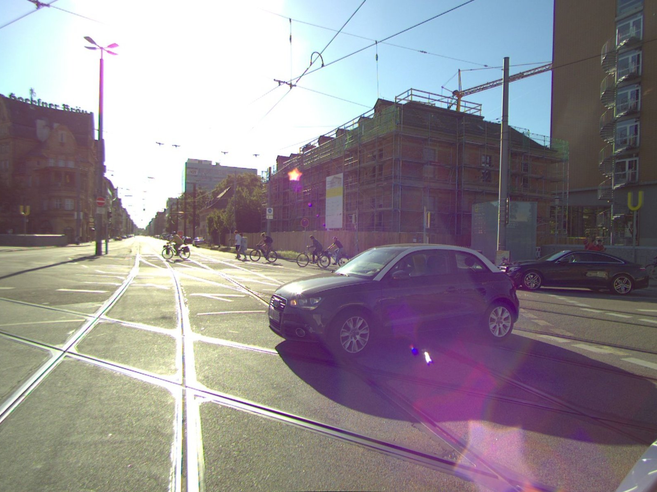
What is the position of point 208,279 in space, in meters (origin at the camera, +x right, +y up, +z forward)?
(-3.87, -1.06, 13.30)

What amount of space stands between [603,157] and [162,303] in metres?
51.4

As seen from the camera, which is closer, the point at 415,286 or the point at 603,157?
the point at 415,286

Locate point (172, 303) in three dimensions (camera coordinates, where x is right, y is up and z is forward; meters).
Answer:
(-3.22, -1.15, 8.55)

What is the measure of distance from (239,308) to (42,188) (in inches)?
3165

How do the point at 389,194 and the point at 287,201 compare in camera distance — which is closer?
the point at 389,194

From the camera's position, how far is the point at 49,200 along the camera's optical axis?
232ft

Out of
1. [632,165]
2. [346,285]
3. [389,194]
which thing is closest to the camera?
[346,285]

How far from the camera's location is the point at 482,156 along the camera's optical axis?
122 feet

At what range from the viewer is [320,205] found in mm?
48975

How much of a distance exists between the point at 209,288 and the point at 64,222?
72226 millimetres

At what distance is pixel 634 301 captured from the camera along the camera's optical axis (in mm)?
10349

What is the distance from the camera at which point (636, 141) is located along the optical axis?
135 feet

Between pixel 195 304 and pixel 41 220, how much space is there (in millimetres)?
79185

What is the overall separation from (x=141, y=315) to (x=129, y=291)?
330 cm

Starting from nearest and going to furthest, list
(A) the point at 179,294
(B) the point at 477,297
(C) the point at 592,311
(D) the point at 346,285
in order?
(D) the point at 346,285, (B) the point at 477,297, (C) the point at 592,311, (A) the point at 179,294

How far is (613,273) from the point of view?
521 inches

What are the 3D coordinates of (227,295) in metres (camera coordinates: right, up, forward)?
(-2.41, -1.15, 9.85)

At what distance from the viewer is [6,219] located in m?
65.1

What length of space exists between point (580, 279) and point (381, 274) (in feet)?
35.8

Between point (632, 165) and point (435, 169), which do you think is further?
point (632, 165)

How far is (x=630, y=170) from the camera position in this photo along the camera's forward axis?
134 ft

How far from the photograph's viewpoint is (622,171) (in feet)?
134
